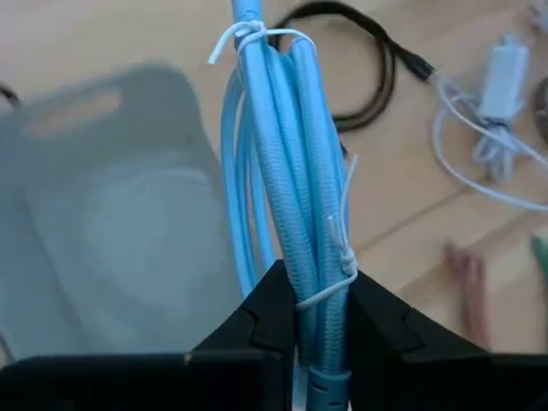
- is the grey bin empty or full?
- it looks empty
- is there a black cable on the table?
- yes, a coiled one
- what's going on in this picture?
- a gripper is holding a bundled light blue cable above a wooden surface with a grey bin and some other cables on it.
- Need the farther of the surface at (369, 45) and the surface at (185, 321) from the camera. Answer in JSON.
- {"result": "surface at (369, 45)"}
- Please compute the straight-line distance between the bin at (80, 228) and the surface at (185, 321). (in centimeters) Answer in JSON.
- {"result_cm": 10.1}
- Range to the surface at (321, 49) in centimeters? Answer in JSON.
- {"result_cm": 32.6}
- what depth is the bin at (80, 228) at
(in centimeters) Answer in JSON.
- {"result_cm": 26.6}
